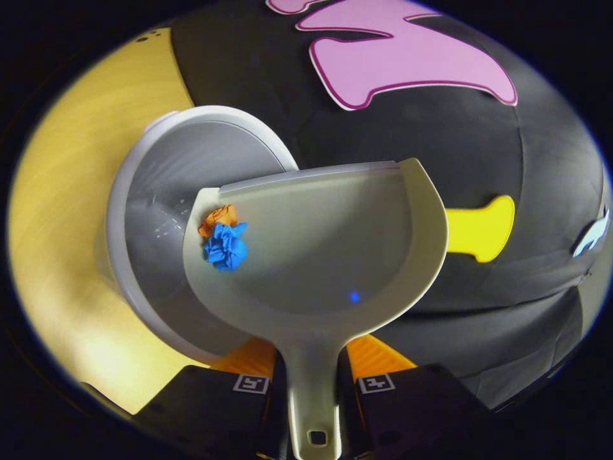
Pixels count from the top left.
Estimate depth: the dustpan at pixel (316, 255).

Looking through the camera, the dustpan at pixel (316, 255) is about 15.5 centimeters away.

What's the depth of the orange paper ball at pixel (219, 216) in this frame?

Looking through the camera, the orange paper ball at pixel (219, 216) is about 16.4 centimeters away.

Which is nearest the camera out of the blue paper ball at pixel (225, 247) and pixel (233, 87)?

Comparing how far the blue paper ball at pixel (225, 247) and pixel (233, 87) are from the camera, the nearer is the blue paper ball at pixel (225, 247).

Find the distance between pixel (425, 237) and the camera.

From the viewpoint of this photo, pixel (425, 237) is 13.5 centimeters away.

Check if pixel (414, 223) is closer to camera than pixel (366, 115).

Yes.

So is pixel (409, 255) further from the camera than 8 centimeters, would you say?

Yes.

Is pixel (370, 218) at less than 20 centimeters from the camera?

Yes.

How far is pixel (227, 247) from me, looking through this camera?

The depth of pixel (227, 247) is 15.4 centimeters.

